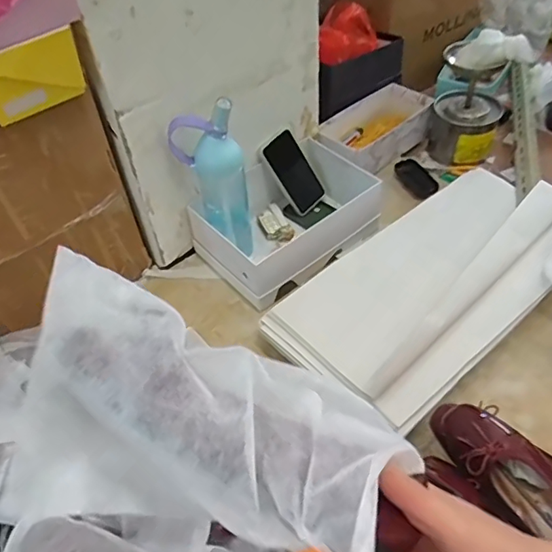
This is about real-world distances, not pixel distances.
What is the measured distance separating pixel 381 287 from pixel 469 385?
0.215 meters

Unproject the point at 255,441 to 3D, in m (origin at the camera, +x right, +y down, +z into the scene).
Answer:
(-0.012, 0.094, 0.288)

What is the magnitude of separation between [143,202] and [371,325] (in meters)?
0.442

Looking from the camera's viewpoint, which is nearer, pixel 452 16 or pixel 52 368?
pixel 52 368

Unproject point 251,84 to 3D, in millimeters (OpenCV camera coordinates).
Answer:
(-40, -314, 848)

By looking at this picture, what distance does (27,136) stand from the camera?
678mm

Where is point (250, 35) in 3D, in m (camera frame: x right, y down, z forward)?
(-0.039, -0.363, 0.780)

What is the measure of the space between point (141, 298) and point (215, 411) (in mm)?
92

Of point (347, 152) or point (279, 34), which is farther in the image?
point (347, 152)

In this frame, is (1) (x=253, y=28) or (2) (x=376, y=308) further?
(2) (x=376, y=308)

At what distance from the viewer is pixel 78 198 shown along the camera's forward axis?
780 millimetres

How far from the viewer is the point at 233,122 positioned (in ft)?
2.901

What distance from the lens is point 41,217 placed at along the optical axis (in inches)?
30.01

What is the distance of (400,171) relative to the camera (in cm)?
110.3

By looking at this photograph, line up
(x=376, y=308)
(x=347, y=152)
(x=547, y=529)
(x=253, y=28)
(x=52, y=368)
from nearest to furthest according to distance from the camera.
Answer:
(x=52, y=368), (x=547, y=529), (x=253, y=28), (x=376, y=308), (x=347, y=152)

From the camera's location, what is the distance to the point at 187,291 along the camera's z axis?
942 mm

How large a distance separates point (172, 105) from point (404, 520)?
0.659 metres

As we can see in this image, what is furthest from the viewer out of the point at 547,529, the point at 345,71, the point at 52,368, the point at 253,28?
the point at 345,71

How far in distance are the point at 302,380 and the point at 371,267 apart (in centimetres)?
58.7

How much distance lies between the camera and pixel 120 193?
815 millimetres

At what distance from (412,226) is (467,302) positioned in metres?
0.170

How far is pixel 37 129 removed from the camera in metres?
0.680

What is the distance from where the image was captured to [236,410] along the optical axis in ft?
0.966
